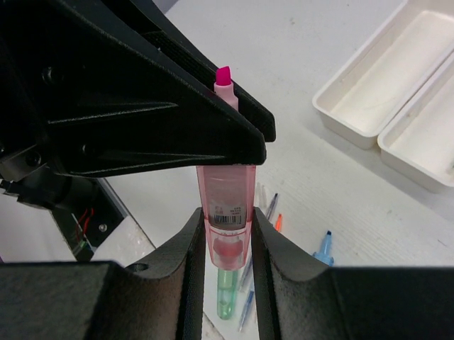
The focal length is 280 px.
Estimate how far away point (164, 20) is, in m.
0.112
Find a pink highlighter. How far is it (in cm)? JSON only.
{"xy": [225, 185], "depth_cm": 12.2}
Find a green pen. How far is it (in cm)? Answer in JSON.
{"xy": [228, 278], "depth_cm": 37.9}
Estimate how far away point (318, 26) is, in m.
0.495
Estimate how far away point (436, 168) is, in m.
0.347
